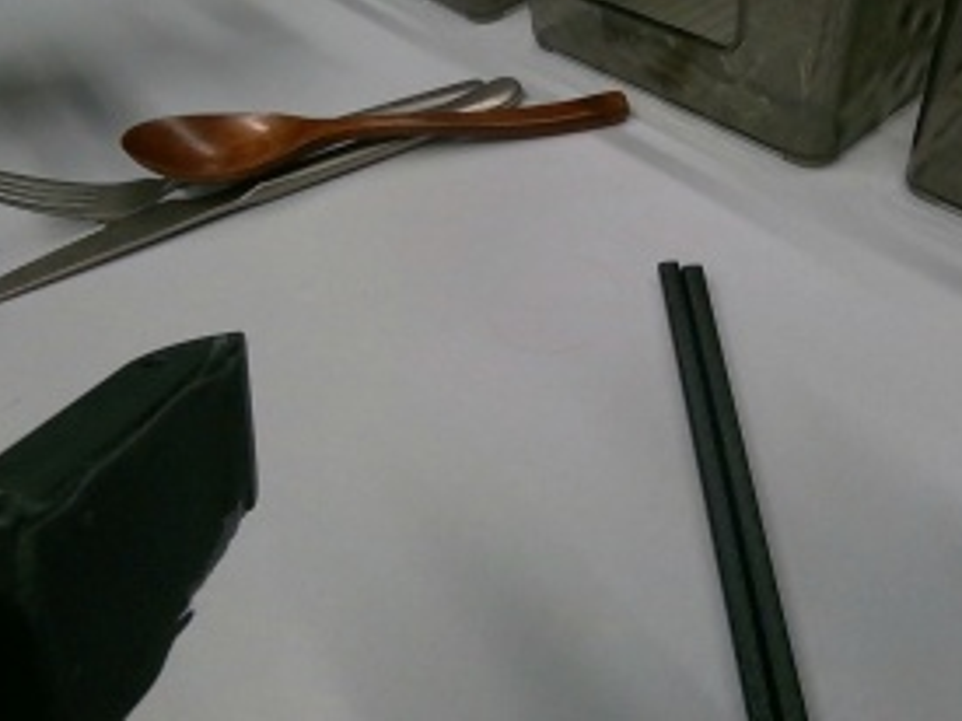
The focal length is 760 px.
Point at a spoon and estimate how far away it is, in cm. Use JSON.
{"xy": [197, 148], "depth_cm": 27.1}
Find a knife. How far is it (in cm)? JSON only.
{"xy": [176, 215], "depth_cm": 27.5}
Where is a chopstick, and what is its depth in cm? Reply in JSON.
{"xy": [743, 547], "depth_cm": 16.1}
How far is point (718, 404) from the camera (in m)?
0.185
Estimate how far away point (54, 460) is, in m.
0.061
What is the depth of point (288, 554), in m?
0.177
